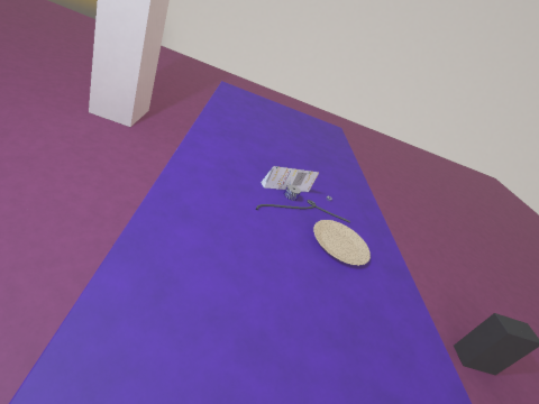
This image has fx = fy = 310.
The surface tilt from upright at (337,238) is 90°.
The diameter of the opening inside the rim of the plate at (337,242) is 12.9 centimeters.
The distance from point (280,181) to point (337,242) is 20.2 centimeters.
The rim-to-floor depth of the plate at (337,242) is 0.8 centimeters.
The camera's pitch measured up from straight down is 58°.
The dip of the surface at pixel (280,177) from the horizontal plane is 90°.
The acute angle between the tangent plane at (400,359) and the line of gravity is 90°.
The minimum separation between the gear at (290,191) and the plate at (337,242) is 8.5 centimeters.
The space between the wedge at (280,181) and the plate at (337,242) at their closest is 12.2 centimeters.
